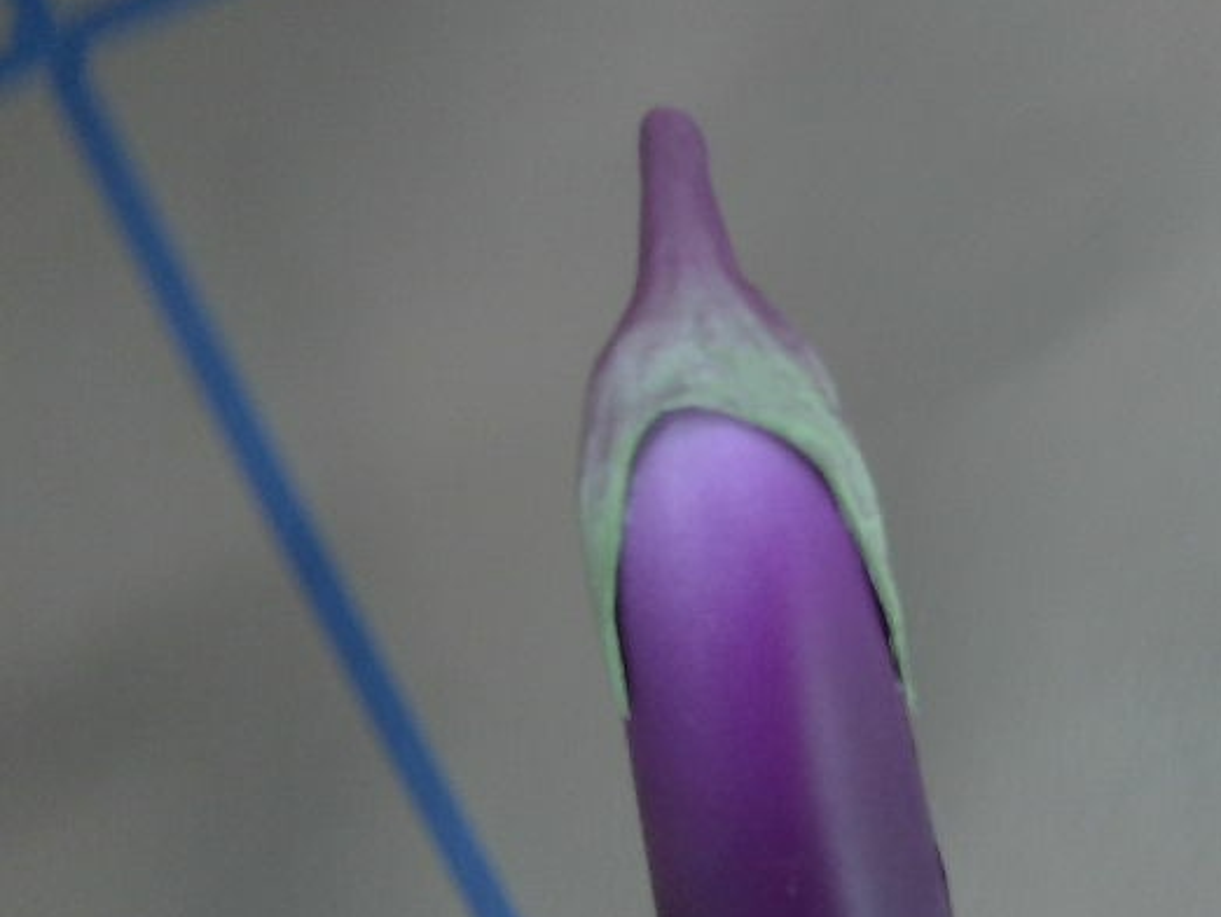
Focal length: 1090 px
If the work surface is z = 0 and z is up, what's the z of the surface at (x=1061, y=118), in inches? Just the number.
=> 0
